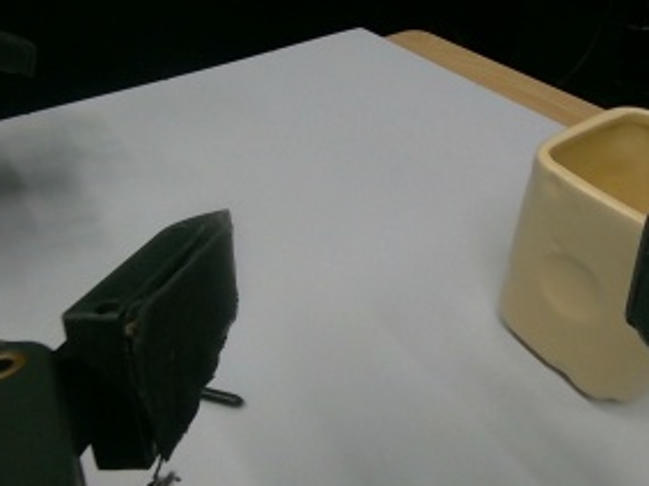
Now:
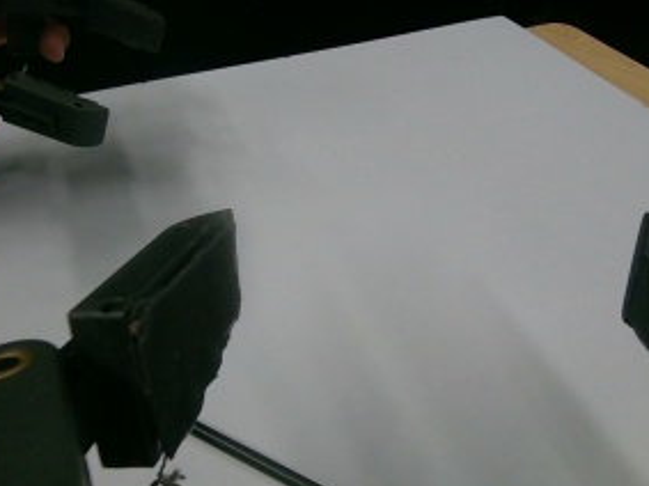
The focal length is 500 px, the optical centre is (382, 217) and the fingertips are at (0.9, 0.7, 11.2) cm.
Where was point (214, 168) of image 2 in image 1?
[104, 177]
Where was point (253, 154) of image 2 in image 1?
[139, 161]
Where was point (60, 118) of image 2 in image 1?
out of view
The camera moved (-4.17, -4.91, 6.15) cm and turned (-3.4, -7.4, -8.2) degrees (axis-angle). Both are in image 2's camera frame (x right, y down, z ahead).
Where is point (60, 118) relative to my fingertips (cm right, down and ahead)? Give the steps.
Same point in image 1: out of view, so can't triangulate
Estimated depth: about 21.7 cm
Right of the camera = (x - centre x) * depth / focal length = (60 - 382) * 21.7 / 500 = -14.0 cm
Down from the camera = (y - centre y) * depth / focal length = (118 - 217) * 21.7 / 500 = -4.3 cm
From the fingertips = (right, down, depth) - fingertips = (-14.0, -4.3, 21.7) - (0.9, 0.7, 11.2) = (-14.9, -5.0, 10.5) cm
If I closed now, would that point be between the fingertips? no
